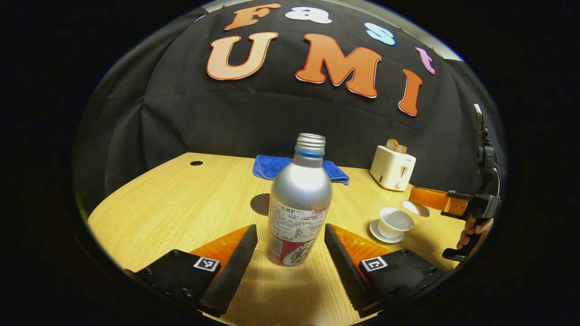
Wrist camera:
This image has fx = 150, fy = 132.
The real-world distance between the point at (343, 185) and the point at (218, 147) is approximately 54.9 centimeters.
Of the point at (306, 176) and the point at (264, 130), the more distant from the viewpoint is the point at (264, 130).
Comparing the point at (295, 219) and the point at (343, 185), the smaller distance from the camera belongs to the point at (295, 219).
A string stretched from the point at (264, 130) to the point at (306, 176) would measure 50.5 centimeters.
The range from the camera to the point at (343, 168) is 67.4 centimeters.
